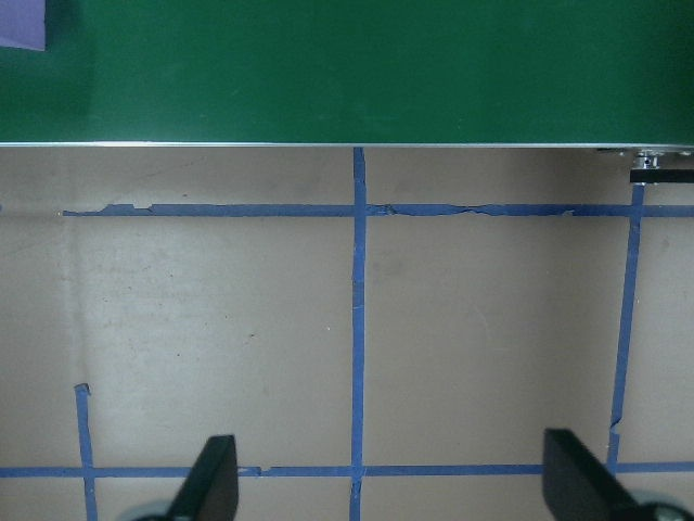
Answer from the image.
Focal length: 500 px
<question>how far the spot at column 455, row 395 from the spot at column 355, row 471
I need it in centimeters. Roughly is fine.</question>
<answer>~12 cm</answer>
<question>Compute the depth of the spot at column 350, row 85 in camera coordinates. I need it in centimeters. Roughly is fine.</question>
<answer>~34 cm</answer>
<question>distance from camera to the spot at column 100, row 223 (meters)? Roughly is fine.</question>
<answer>~0.43 m</answer>
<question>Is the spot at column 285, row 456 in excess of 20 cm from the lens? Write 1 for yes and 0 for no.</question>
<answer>1</answer>
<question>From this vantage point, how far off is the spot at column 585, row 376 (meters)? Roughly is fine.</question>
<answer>~0.46 m</answer>
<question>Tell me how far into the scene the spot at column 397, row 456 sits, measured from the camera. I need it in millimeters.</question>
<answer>~466 mm</answer>
